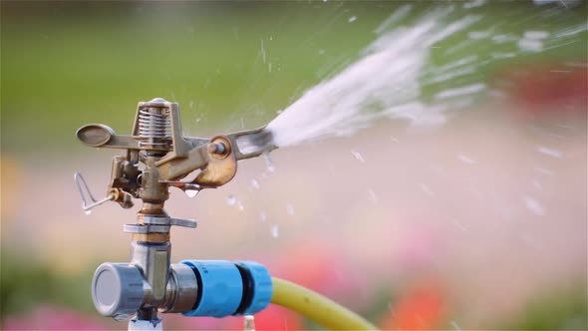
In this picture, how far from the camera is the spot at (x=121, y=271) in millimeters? 710 mm.
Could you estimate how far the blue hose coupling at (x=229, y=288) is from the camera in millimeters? 737 mm.
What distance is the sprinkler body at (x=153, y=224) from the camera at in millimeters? 730 mm.
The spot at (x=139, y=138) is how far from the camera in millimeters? 730 mm.
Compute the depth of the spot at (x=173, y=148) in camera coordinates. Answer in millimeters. 717 mm.
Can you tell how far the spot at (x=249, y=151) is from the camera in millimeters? 729 mm.
